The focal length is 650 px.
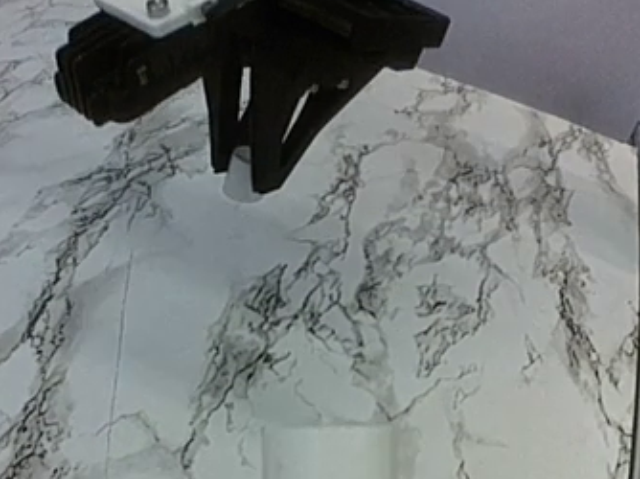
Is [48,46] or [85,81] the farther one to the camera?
[48,46]

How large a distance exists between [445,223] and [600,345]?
125 mm

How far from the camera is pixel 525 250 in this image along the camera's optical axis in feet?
1.324

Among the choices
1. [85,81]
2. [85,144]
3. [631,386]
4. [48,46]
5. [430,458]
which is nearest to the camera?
[85,81]

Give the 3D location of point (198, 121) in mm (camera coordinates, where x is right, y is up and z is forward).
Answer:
(-88, 87, 464)

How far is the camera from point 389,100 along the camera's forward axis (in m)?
0.522

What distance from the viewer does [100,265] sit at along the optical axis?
345 mm

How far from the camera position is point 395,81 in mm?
550

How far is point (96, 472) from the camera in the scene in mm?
255

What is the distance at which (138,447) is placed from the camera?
26.7 centimetres

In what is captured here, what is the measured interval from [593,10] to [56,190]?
1.592 ft

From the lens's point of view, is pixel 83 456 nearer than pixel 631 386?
Yes

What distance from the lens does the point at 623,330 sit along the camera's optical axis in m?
0.361

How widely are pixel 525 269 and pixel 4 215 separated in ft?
1.063

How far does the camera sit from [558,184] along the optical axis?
0.466 m

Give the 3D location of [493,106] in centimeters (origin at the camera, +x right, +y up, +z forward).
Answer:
(15.0, 11.8, 54.6)

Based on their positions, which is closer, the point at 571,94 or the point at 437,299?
the point at 437,299

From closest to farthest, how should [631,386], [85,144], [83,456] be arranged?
[83,456], [631,386], [85,144]

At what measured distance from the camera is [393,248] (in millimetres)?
387

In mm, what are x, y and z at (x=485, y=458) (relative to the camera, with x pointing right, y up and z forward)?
(78, -102, 284)

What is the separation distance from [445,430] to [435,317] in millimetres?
73

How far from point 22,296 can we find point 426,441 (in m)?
0.223

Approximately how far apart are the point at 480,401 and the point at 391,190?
0.548 ft
